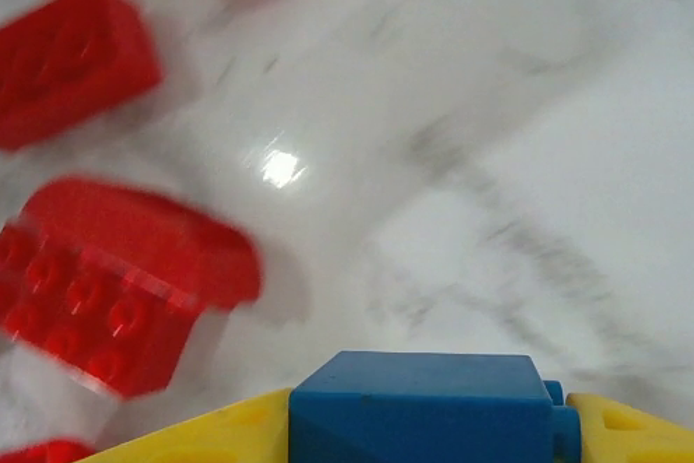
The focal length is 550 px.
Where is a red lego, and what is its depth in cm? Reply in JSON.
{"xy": [77, 56], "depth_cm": 17.0}
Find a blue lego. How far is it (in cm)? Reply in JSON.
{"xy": [417, 448], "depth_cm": 7.9}
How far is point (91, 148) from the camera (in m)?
0.190
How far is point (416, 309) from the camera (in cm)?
16.1
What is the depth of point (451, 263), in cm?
16.1
